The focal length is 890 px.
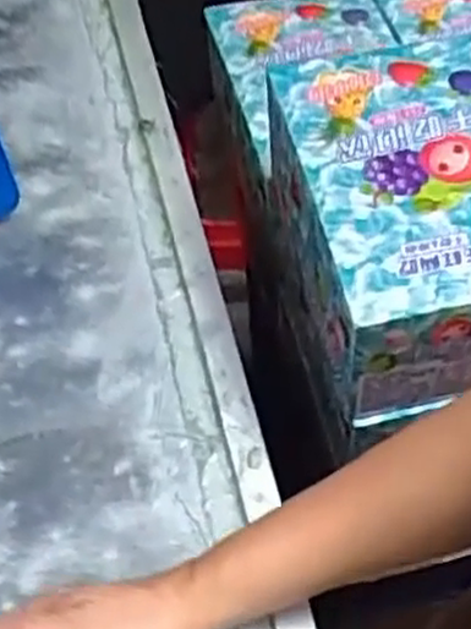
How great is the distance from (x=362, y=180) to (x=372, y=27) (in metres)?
0.325

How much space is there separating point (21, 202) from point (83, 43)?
19.5 cm

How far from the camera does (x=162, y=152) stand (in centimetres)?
77.1

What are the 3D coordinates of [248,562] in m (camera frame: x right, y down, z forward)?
(0.006, 0.133, 0.470)

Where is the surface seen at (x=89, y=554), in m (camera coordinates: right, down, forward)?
(-0.093, 0.153, 0.566)

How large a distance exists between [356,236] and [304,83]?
12.9 centimetres

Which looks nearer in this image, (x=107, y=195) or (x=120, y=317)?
(x=120, y=317)

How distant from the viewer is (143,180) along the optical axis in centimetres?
76.4

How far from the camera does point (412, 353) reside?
0.543 m

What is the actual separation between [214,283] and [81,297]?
0.098 meters

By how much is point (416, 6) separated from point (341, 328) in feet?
1.440

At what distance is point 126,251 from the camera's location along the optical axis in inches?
28.36

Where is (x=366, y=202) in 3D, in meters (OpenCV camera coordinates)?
(0.080, -0.066, 0.550)

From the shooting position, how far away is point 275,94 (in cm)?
61.7

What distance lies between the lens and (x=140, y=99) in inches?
32.09

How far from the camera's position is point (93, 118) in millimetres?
808

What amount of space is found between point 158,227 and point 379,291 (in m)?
0.260

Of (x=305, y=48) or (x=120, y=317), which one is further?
(x=305, y=48)

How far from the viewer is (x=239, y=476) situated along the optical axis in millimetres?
597

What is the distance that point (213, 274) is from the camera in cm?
69.4
